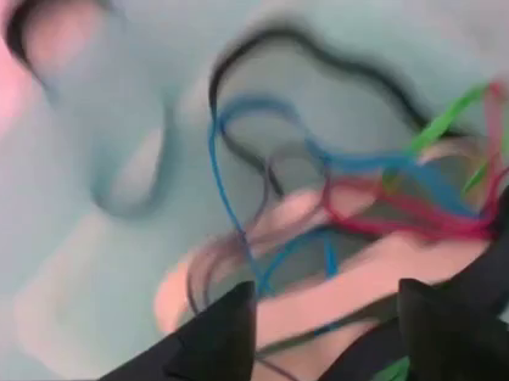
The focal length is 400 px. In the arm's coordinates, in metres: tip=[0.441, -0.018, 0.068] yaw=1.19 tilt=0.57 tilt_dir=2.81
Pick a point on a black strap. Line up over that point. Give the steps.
Black strap: at (375, 351)
Where the gripper would land: (319, 296)
Offset right in the image: about 0.020 m
Offset up in the image: about -0.019 m
Image right, in the arm's axes = (cos(yaw), sin(yaw)) = (cos(1.19), sin(1.19)) = (0.372, 0.928)
Image up, in the arm's axes = (-sin(yaw), cos(yaw)) = (-0.928, 0.372)
Move = offset right * image right + offset up * image up = 0.020 * (0.372, 0.928) + (-0.019) * (-0.928, 0.372) = (0.025, 0.011) m
Target = tip + move = (0.441, -0.018) + (0.025, 0.011) = (0.466, -0.007) m
Distance to move = sqrt(0.025^2 + 0.011^2) = 0.027 m
Lined up before moving (within 0.02 m)? 0.027 >= 0.02, so no
